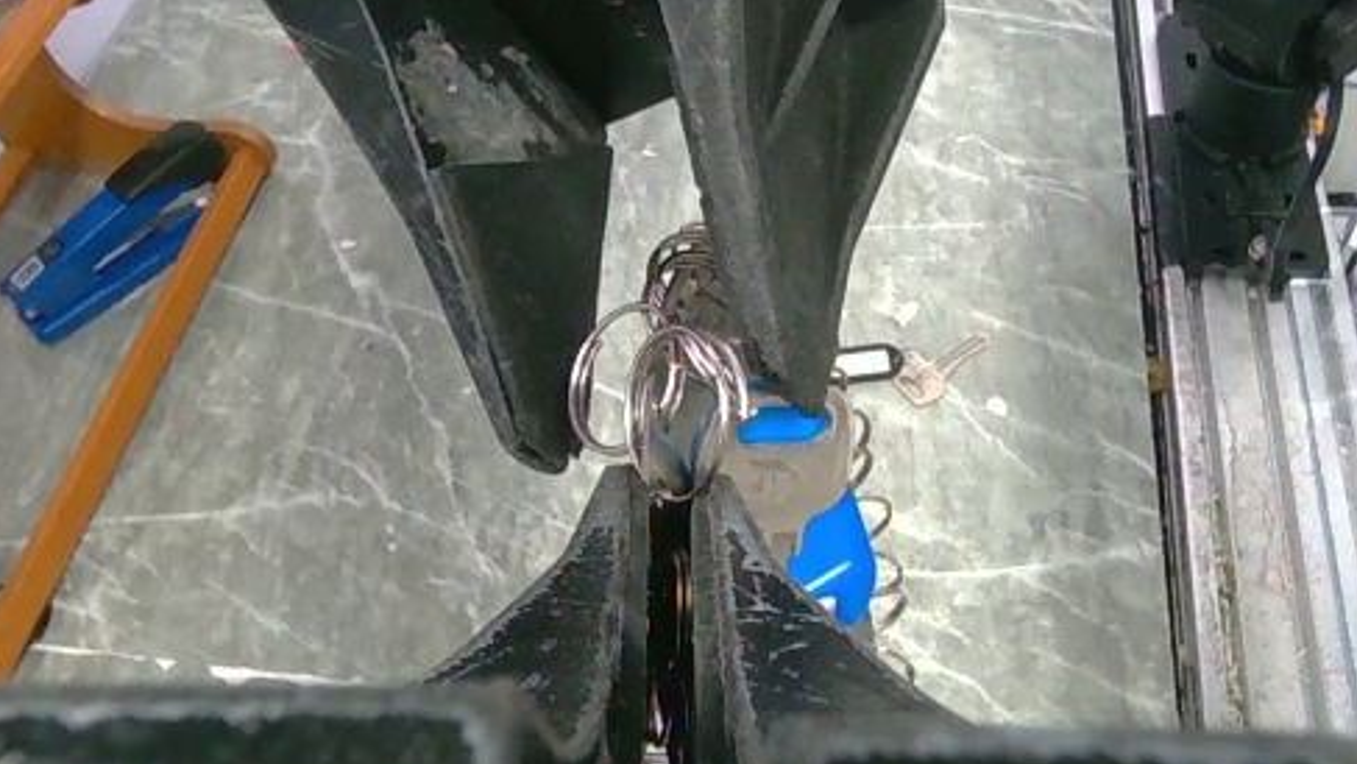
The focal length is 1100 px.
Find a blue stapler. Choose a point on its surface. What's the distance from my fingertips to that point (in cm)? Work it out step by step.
Where the fingertips would meet: pixel (697, 499), depth ≈ 14.9 cm
Blue stapler: pixel (123, 235), depth ≈ 63.5 cm
Forward = object depth − fingertip depth = 63.5 − 14.9 = 48.6 cm
Right of the fingertips ≈ -33.2 cm
Down from the fingertips ≈ -9.2 cm
Distance = √(forward² + right² + down²) = √(48.6² + (-33.2)² + (-9.2)²) = 59.6 cm
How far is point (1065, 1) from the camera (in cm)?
70.2
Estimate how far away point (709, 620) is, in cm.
9.5
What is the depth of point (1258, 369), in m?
0.534
